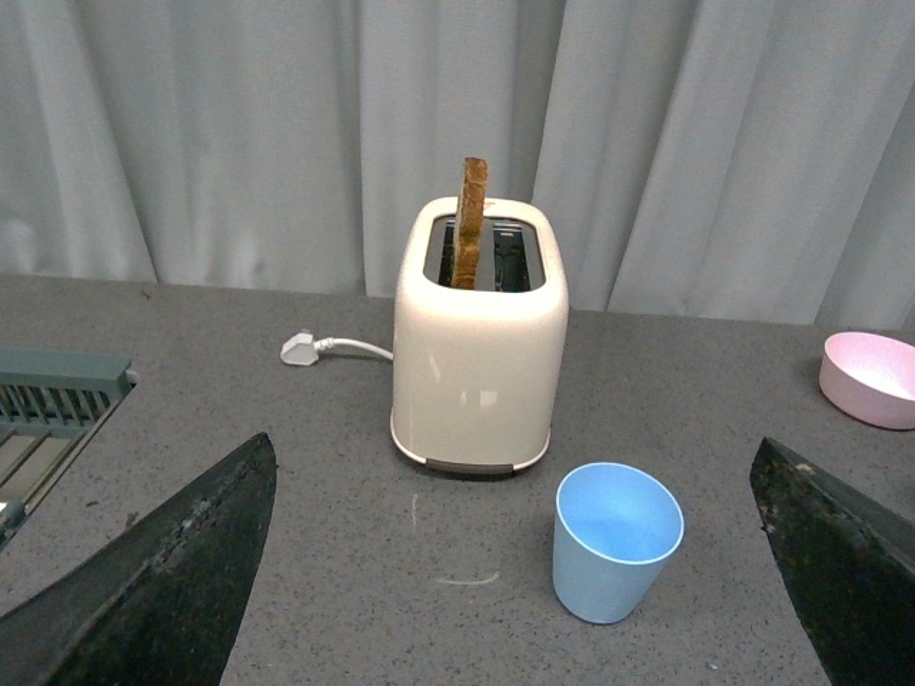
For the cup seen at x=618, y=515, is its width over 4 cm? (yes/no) Yes.
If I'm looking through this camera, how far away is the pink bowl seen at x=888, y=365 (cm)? Estimated at 61.6 cm.
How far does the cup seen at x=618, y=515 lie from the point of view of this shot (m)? Depth: 0.396 m.
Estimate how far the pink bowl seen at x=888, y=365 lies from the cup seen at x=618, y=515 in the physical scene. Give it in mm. They're about 432 mm apart.
